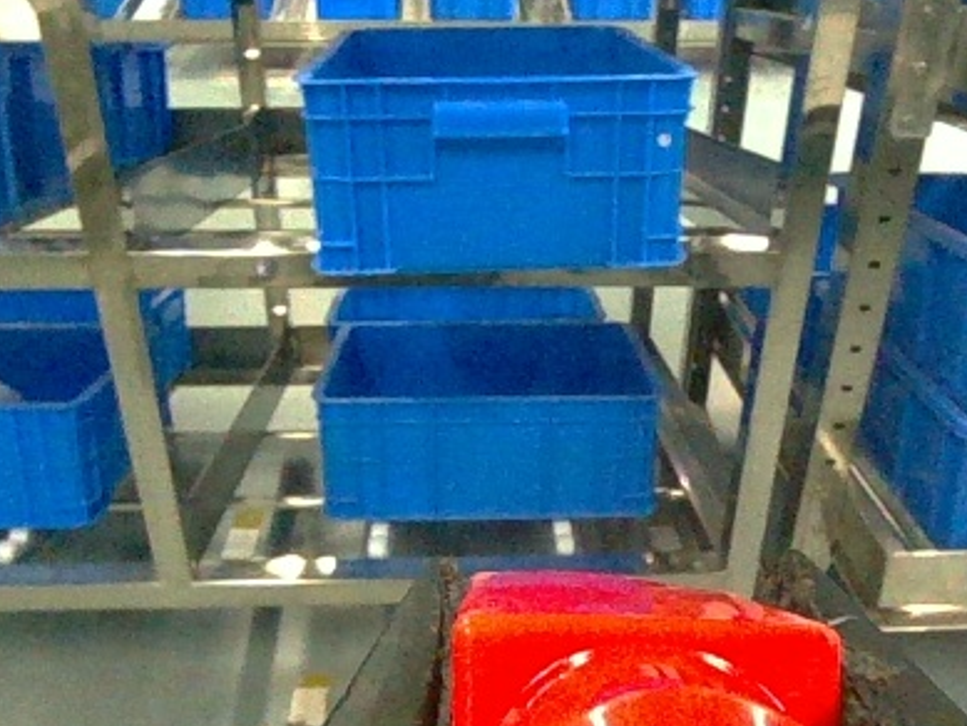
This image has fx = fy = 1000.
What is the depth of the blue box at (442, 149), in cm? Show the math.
Physical size ≈ 30.4 cm
Opposite edges: (311, 153), (681, 143)
Size in the image = √((681 − 311)² + (153 − 143)²) = 370 px
Distance from the camera = focal length × physical size ÷ size in the image = 1000 × 30.4 ÷ 370 = 82.2 cm
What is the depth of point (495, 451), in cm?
122.8
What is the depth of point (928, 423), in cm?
109.0
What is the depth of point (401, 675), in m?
0.077
